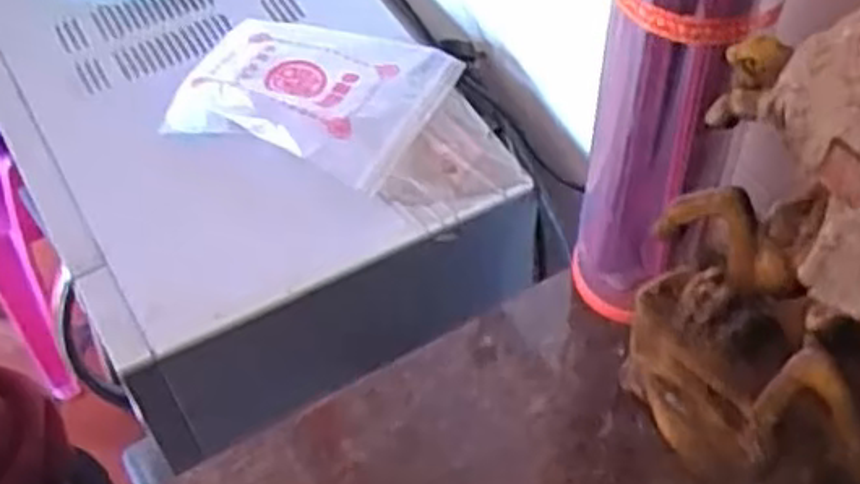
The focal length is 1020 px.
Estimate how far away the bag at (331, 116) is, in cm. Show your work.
Edges: (199, 61), (424, 127)
True size ~ 17.6 cm
Size in pixels = sqrt((424 - 199)**2 + (127 - 61)**2) = 234 px
Depth = focal length * true size / size in pixels = 1020 * 17.6 / 234 = 76.7 cm
